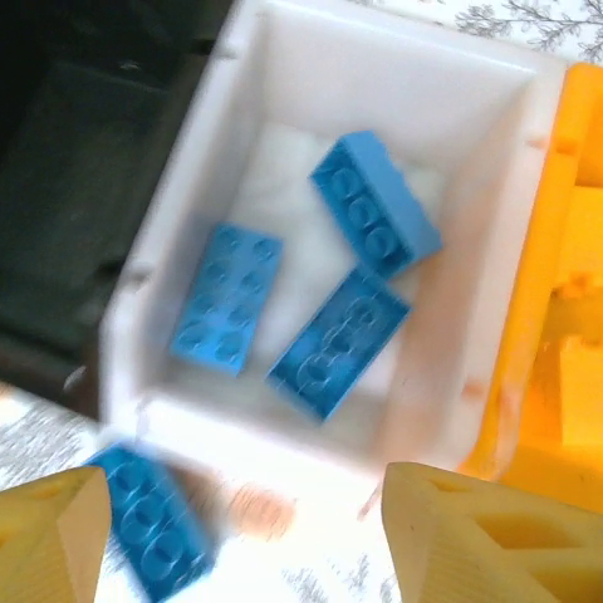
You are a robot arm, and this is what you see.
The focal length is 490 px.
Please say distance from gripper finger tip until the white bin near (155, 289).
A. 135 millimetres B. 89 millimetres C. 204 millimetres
B

